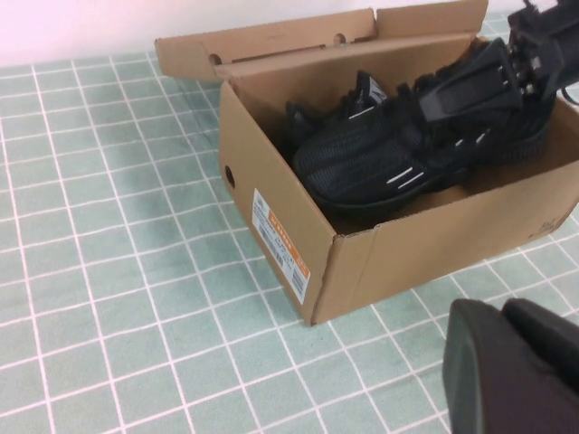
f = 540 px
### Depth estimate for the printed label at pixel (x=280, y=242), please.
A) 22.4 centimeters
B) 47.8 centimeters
B

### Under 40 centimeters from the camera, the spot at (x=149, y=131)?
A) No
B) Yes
A

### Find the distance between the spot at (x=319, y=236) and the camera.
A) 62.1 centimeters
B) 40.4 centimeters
B

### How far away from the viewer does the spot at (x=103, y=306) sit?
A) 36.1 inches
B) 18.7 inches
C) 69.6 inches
B

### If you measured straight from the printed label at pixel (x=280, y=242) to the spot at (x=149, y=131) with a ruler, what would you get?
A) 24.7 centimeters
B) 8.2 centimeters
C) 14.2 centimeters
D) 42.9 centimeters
A

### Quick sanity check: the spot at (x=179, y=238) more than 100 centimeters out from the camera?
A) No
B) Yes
A

